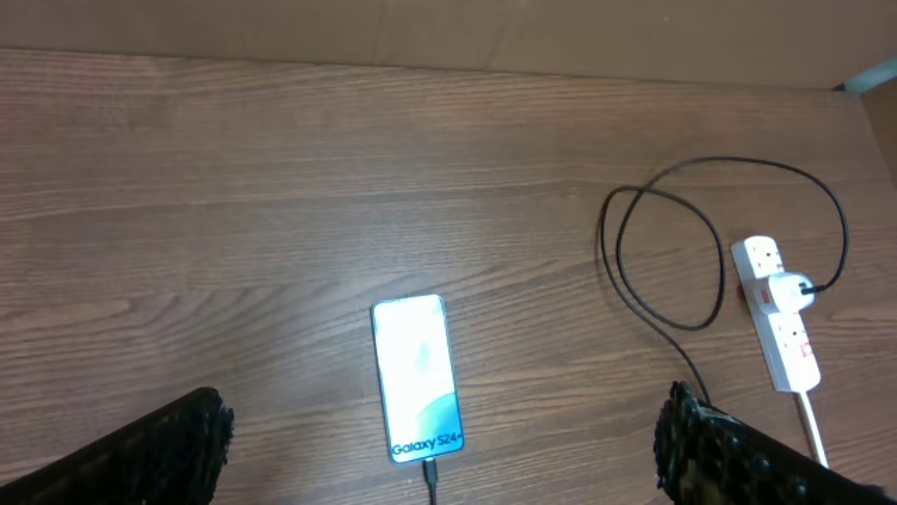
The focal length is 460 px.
Which side would I find the phone on relative to my fingers, left or right?
=> left
Tell me how much farther the gripper must advance to line up with the phone. (Unit: cm) Digits only.
=> 27.2
